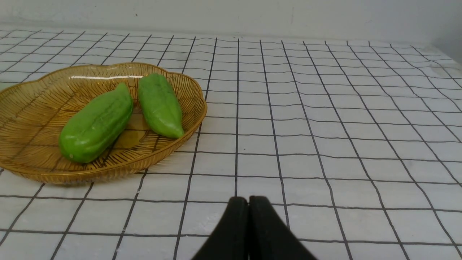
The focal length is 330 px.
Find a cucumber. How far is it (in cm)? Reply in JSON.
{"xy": [92, 129], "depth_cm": 33.6}
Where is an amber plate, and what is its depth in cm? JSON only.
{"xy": [40, 102], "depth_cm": 43.0}
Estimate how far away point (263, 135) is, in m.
0.416
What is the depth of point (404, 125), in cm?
45.4
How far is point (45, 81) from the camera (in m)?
0.440
